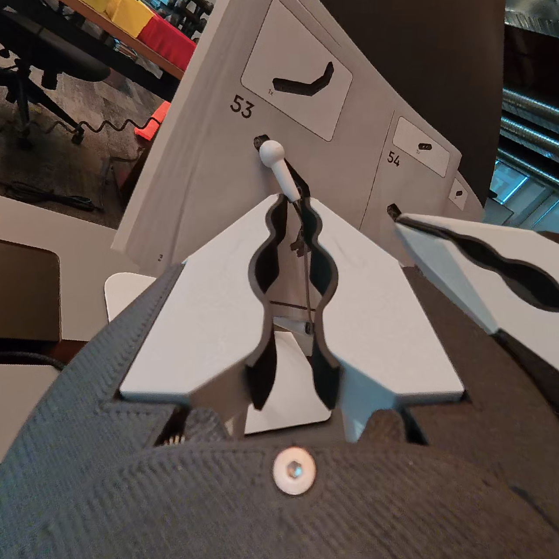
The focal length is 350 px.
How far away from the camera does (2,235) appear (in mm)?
295

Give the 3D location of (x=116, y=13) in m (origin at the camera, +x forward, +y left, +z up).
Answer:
(1.080, 0.535, 0.878)

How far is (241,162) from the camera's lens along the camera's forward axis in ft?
0.440

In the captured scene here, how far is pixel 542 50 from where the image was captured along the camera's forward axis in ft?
11.688

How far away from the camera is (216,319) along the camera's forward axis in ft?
0.268

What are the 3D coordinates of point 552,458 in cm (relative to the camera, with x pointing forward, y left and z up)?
(5.7, -4.3, -2.8)

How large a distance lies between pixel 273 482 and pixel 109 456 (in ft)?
0.088

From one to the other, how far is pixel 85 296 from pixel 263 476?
29.3cm

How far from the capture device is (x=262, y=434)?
315mm

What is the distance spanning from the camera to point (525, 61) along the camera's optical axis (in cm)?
393.4

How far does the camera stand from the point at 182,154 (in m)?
0.120

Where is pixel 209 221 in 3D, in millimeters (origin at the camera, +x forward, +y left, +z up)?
(135, 26, 23)

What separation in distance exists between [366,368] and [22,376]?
0.772 feet

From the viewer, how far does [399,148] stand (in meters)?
0.188

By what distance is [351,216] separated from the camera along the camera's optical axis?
0.596ft
